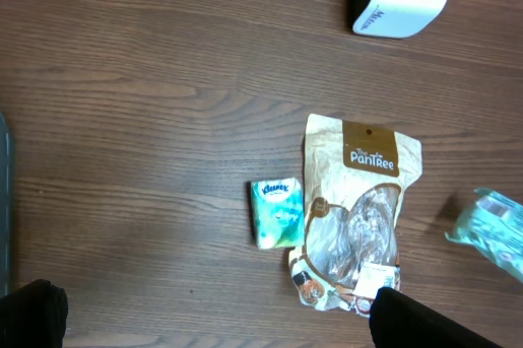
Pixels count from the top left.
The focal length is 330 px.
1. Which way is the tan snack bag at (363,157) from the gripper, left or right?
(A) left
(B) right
B
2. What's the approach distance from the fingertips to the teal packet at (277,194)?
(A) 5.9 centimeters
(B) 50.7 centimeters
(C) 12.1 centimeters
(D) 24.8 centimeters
D
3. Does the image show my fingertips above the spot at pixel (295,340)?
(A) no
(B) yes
B
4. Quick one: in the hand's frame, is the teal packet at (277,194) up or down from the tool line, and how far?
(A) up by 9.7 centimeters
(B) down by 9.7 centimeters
B
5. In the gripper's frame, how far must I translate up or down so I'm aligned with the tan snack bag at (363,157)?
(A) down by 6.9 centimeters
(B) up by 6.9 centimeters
A
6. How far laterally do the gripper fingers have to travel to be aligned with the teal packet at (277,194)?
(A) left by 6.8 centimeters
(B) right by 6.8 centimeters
B
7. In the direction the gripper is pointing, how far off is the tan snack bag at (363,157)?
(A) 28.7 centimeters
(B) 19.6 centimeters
A
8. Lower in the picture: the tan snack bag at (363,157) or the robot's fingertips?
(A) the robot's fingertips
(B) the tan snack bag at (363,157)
A
